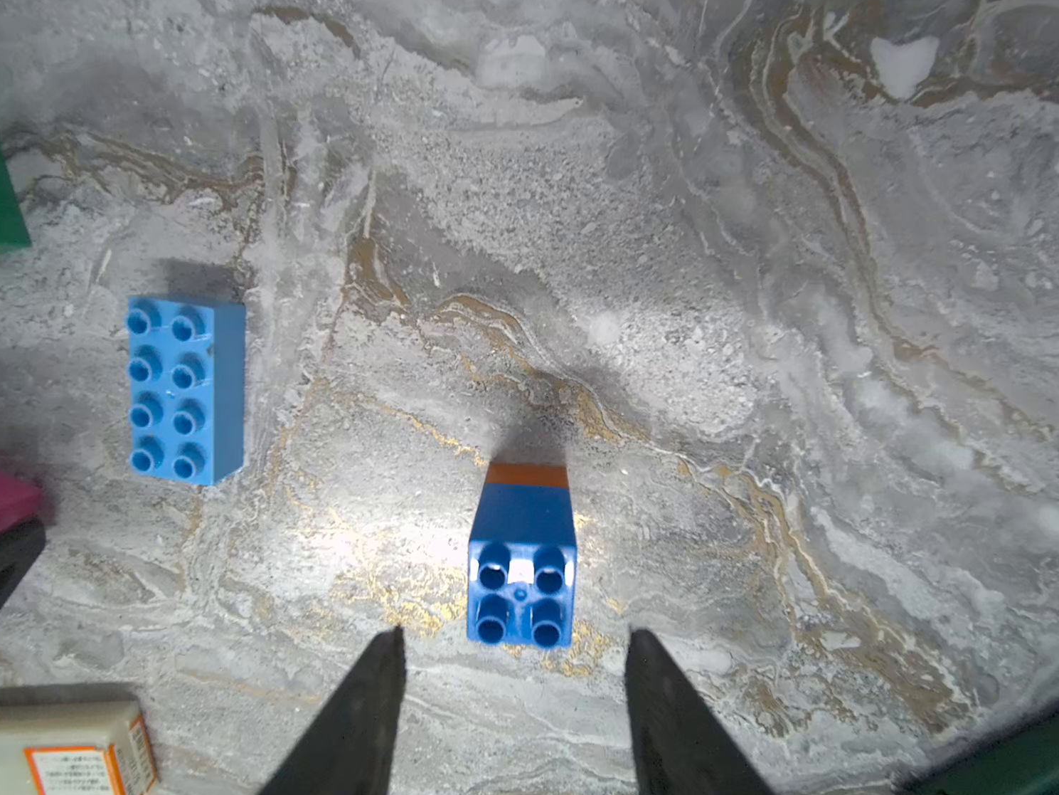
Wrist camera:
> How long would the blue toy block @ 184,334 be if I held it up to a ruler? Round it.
Best guess, 0.06 meters.
